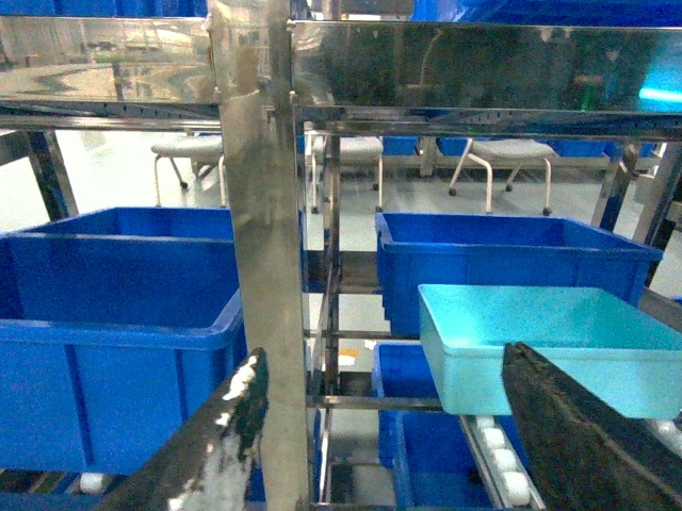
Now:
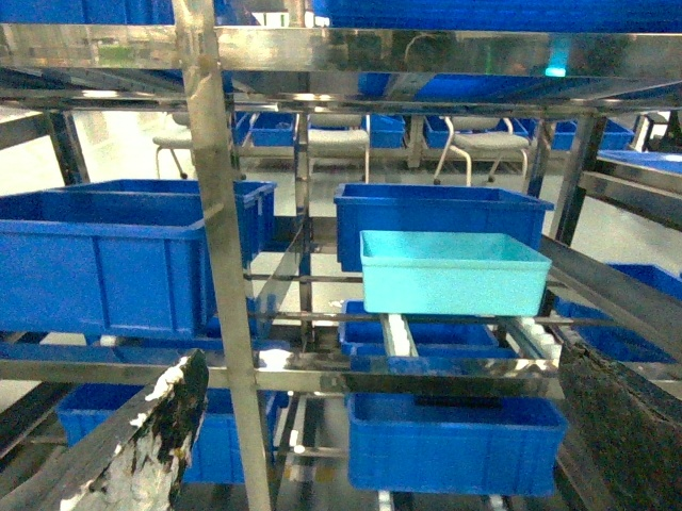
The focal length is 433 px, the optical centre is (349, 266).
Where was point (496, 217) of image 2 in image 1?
[586, 267]
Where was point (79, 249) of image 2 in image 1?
[45, 363]
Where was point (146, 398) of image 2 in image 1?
on the gripper
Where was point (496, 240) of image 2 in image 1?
[587, 296]
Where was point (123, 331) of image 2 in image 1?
[110, 469]
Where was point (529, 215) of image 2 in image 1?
[629, 266]
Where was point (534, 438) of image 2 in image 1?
out of view
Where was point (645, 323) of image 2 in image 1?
out of view
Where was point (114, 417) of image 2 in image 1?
on the gripper
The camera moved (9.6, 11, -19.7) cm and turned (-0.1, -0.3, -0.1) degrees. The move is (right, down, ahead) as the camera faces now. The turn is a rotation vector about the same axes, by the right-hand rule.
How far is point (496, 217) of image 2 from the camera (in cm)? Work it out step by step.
Same point in image 1: (586, 267)
Lens distortion: small
With the camera's turn undone = (586, 267) rotated by (0.1, 0.3, 0.1) degrees = (589, 267)
Parallax in x = 589 − 496 = 93 px
Pixels from centre = 589 − 349 = 240 px
Depth = (focal length × move right − pixels from centre × move ahead) / parallax = (433 × 9.6 − 240 × (-19.7)) / 93 = (4156.8 − (-4728)) / 93 = 8884.8 / 93 = 95.5 cm
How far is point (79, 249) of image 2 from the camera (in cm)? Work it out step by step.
Same point in image 1: (45, 363)
Lens distortion: small
With the camera's turn undone = (45, 363) rotated by (0.1, 0.3, 0.1) degrees = (48, 361)
Parallax in y = 361 − 249 = 112 px
Pixels from centre = 361 − 266 = 95 px
Depth = (focal length × move down − pixels from centre × move ahead) / parallax = (433 × 11 − 95 × (-19.7)) / 112 = (4763 − (-1871.5)) / 112 = 6634.5 / 112 = 59.2 cm
